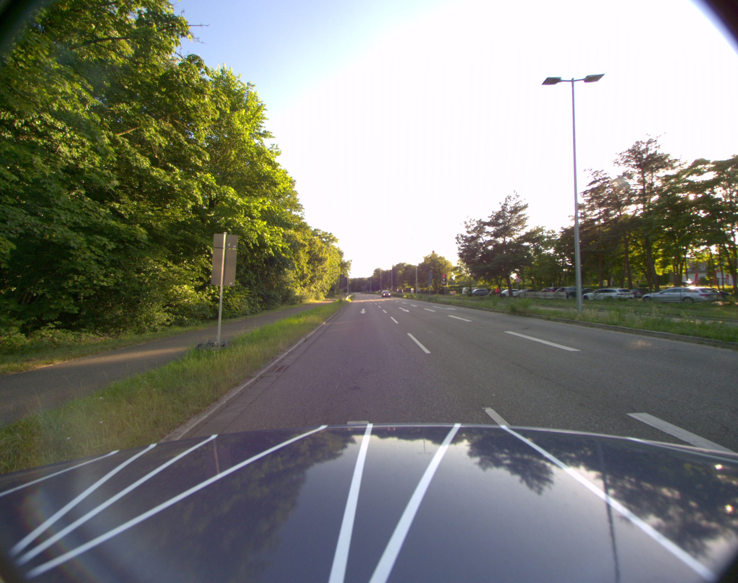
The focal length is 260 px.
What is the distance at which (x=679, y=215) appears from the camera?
29.5 m

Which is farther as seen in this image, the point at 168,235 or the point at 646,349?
the point at 168,235

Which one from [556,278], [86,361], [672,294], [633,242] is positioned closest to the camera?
[86,361]

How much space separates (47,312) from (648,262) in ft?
186

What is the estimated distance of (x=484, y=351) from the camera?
6864 mm

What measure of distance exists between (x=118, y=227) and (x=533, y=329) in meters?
14.9

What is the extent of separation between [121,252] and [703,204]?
47.8 metres

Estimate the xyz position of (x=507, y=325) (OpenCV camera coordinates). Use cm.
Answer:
(582, 131, 1098)

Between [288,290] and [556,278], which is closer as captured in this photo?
[288,290]

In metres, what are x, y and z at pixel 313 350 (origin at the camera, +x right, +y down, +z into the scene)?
(-1.67, 1.66, 7.61)

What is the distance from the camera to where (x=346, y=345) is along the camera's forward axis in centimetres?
812

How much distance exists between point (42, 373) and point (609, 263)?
55544 mm

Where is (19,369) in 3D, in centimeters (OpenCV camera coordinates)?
(-708, 152, 523)

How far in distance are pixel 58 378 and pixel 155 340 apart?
3295 mm

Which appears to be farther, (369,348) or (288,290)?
(288,290)

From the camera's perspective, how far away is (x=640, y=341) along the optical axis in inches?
289

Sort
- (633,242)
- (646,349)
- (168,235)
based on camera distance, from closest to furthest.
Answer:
(646,349)
(168,235)
(633,242)

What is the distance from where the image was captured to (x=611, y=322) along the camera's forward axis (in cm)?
922

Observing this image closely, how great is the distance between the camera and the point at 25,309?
7.23 metres

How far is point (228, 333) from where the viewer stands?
10.1 metres

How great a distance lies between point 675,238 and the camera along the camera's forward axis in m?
29.8

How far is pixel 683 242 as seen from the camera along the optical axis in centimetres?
2765

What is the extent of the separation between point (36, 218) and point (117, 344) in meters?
3.72
